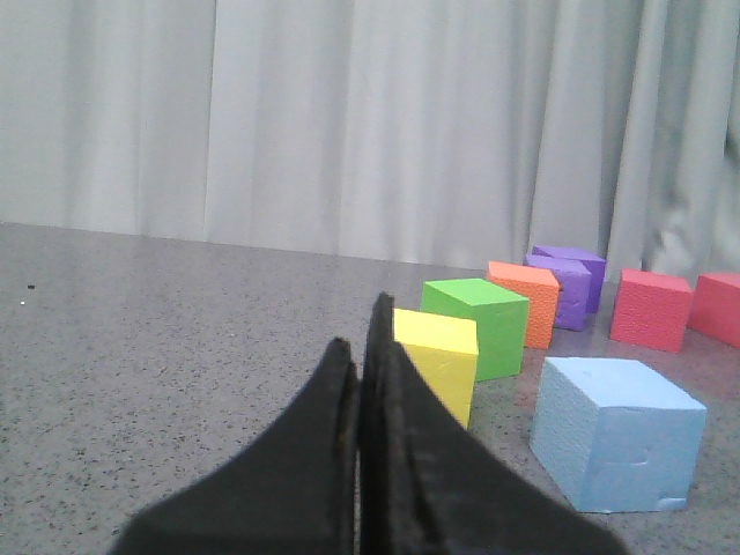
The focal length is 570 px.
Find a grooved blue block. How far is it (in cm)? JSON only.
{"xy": [615, 430], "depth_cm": 28.4}
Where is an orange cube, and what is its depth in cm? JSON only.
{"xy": [530, 282], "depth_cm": 50.0}
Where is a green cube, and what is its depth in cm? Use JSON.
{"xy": [500, 311], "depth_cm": 42.5}
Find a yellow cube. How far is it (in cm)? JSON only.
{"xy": [441, 343], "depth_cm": 32.9}
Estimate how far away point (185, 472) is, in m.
0.291
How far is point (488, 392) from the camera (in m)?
0.415
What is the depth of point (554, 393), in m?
0.321
